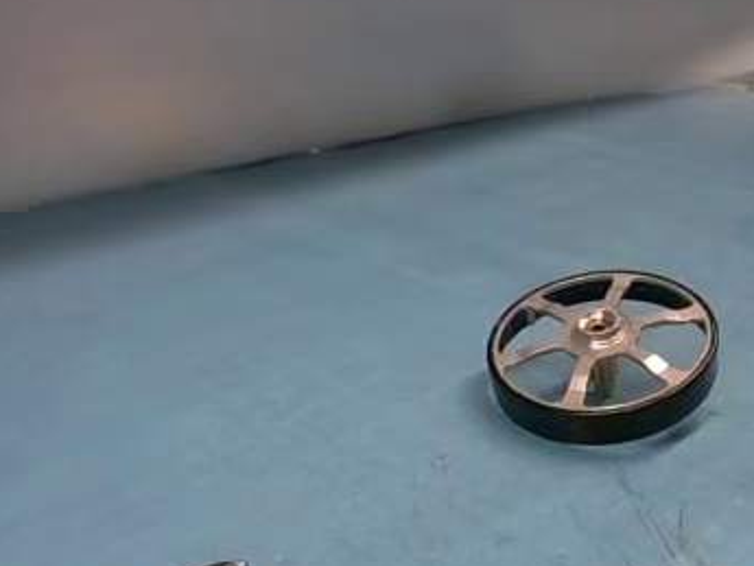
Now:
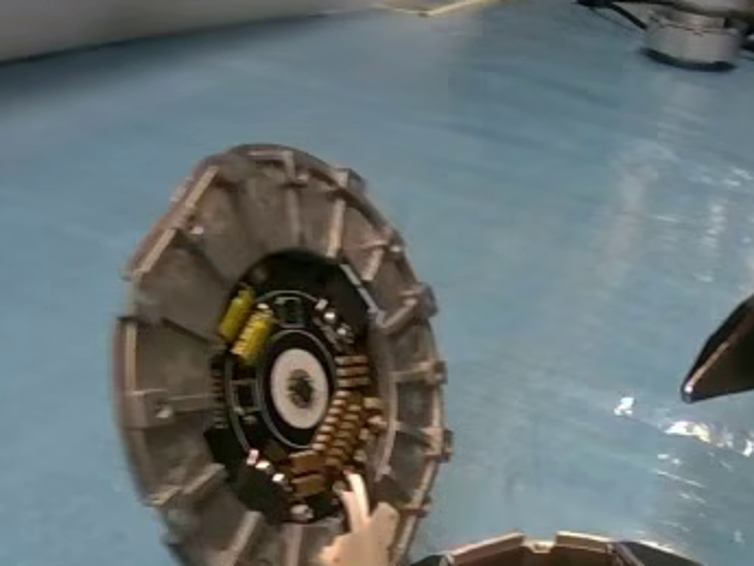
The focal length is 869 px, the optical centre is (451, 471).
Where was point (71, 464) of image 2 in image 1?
[395, 455]
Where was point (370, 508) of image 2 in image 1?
moved
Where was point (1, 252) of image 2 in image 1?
[355, 287]
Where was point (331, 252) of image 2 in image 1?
moved
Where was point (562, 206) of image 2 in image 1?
out of view
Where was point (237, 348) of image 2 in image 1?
moved
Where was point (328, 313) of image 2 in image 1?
moved
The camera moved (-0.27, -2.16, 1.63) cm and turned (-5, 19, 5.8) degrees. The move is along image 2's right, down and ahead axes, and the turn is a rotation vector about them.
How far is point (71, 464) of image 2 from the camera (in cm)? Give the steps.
Same point in image 1: (395, 455)
Lens distortion: small
With the camera's turn undone = (395, 455) rotated by (5, -19, -5.8) degrees = (81, 396)
Shift in y = 396 - 464 = -68 px
Pixels from centre = 396 - 471 = -75 px
Depth = (focal length · move down - pixels from centre · move ahead) / shift = (869 · (-2.16) - (-75) · 1.63) / (-68) = (-1877.04 - (-122.25)) / (-68) = -1754.79 / (-68) = 25.8 cm
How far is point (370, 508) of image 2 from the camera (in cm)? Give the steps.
Same point in image 1: it moved, so can't triangulate
Depth ≈ 18.4 cm
